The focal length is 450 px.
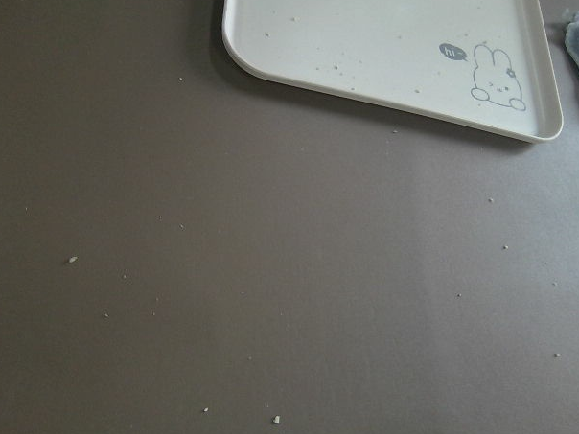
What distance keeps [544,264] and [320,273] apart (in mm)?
195

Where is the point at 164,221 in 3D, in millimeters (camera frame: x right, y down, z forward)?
(-75, 3, 267)

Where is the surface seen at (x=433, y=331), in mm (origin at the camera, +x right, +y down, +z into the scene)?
(98, 78, 303)

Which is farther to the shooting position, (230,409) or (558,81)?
(558,81)

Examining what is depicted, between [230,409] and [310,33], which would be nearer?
[230,409]

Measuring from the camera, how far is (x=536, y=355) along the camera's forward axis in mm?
324

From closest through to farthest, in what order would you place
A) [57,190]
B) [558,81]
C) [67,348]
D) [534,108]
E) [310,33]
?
[67,348] → [57,190] → [310,33] → [534,108] → [558,81]

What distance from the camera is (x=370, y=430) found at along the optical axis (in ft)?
0.88

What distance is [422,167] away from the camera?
344 millimetres

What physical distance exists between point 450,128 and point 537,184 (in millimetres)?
92

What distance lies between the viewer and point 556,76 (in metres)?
0.43

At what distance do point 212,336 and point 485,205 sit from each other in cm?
23.5

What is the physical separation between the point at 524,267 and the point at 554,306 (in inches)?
1.46

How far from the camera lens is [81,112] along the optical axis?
0.891ft

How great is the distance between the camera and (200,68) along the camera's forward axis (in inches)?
12.11

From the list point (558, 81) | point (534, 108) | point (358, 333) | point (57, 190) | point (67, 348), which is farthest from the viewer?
point (558, 81)

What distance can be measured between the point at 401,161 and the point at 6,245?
0.861 ft

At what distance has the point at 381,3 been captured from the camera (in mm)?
384

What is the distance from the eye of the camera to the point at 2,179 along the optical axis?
0.25 meters

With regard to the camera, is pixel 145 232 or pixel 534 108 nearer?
pixel 145 232

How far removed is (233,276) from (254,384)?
6.3 centimetres

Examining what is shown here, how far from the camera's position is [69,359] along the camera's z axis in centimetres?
22.9

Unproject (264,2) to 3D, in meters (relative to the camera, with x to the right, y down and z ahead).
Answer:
(-0.019, -0.164, 0.342)
